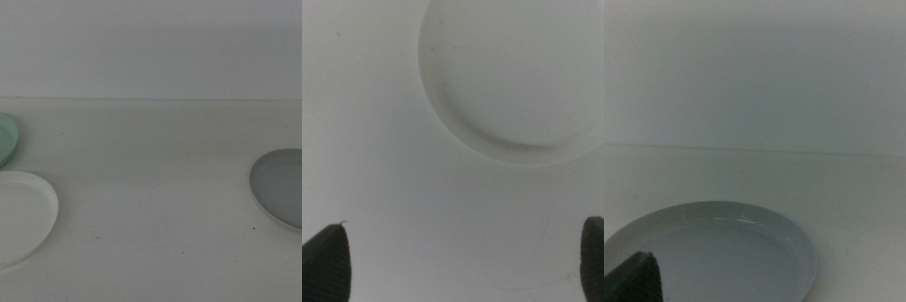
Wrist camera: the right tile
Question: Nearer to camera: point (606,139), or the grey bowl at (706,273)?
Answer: The grey bowl at (706,273).

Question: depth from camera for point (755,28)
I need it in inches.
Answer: ~23.4 in.

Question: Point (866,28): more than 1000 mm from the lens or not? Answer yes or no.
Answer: No.

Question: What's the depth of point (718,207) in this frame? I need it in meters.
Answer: ~0.476 m.

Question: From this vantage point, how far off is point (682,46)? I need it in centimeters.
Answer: ~61.0 cm.

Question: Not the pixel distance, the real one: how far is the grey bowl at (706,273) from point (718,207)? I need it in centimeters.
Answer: ~8.7 cm.

